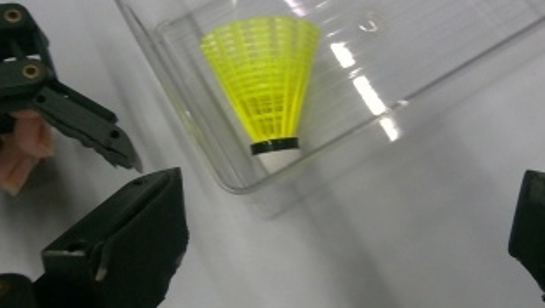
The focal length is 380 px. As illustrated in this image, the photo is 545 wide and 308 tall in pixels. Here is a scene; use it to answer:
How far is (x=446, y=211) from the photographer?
0.206 metres

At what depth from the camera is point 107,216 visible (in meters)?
0.072

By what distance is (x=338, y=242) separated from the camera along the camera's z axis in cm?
20.9

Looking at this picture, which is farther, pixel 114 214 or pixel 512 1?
pixel 512 1

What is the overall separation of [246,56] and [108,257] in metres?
0.147

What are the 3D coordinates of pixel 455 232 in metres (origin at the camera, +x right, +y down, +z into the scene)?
(0.103, 0.044, 0.202)

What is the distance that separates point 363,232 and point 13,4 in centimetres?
18.7

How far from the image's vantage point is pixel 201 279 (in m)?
0.212

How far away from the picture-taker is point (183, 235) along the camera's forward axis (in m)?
0.088

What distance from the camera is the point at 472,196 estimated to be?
0.679 feet

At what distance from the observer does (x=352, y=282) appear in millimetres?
201

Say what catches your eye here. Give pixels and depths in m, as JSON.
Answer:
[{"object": "yellow shuttlecock", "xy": [263, 80], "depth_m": 0.194}]

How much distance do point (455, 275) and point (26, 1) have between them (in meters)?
0.332

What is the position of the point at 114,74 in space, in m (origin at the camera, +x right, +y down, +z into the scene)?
(-0.102, -0.052, 0.259)

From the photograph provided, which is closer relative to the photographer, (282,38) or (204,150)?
(282,38)

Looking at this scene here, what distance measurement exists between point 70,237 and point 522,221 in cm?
9.1

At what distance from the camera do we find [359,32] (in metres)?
0.247

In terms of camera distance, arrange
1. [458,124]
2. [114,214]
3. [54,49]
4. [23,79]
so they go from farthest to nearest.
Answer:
[54,49] → [458,124] → [23,79] → [114,214]
